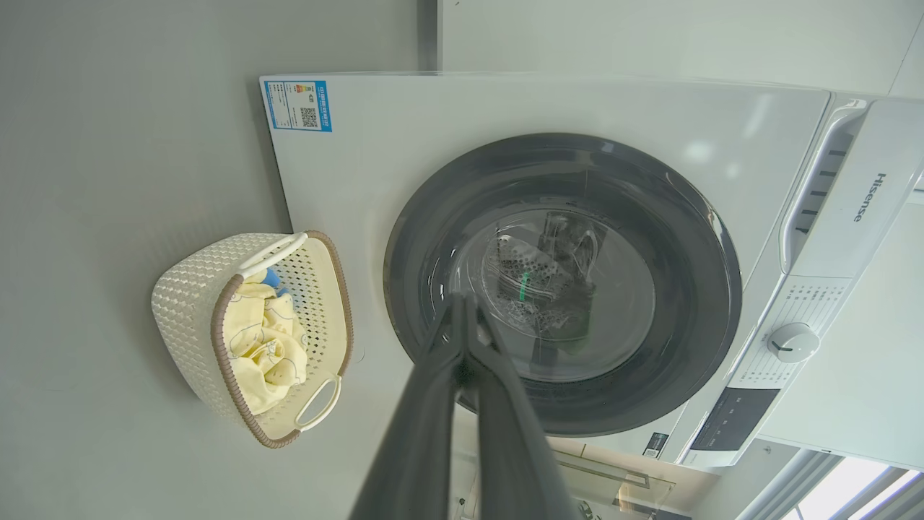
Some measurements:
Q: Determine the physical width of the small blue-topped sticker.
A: 61 mm
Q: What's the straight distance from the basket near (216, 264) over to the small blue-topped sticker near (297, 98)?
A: 237 mm
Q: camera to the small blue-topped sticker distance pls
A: 467 mm
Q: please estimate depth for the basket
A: 385 mm
